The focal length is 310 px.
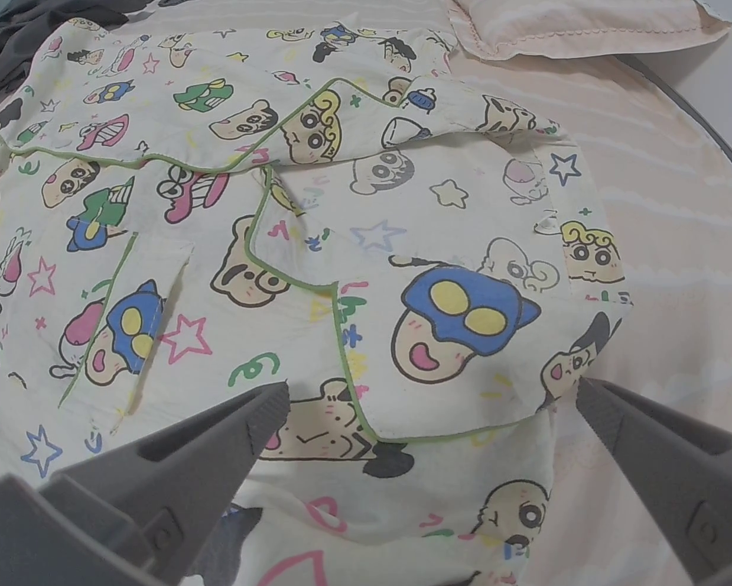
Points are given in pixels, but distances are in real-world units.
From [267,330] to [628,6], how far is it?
56.5cm

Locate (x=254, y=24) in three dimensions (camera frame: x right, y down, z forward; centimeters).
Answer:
(-15.5, -31.6, 28.5)

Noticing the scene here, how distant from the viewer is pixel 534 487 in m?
0.095

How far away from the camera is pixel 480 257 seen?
0.481 feet

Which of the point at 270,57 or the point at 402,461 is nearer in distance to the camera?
the point at 402,461

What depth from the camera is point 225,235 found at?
0.143 meters

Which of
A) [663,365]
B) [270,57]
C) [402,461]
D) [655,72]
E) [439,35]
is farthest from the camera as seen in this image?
[655,72]

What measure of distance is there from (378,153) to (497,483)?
6.97 inches

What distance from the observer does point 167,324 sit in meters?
0.125

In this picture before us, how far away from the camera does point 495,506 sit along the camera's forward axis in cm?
9.2

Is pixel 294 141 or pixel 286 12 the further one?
pixel 286 12

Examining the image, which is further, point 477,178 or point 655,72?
point 655,72

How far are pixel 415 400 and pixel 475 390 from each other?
0.88 inches

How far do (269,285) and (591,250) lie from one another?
0.164 meters

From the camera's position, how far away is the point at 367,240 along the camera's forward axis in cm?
14.7

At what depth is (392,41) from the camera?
0.777 feet

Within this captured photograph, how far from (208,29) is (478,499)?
494mm

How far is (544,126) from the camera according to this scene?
0.157m

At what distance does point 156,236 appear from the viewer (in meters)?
0.144

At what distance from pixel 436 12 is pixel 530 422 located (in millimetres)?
533

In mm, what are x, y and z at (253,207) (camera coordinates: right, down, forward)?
(-58, -41, 151)

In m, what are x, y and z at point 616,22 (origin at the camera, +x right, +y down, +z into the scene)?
(0.331, -0.359, 0.223)

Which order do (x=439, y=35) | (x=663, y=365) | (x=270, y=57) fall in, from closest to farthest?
(x=663, y=365)
(x=270, y=57)
(x=439, y=35)
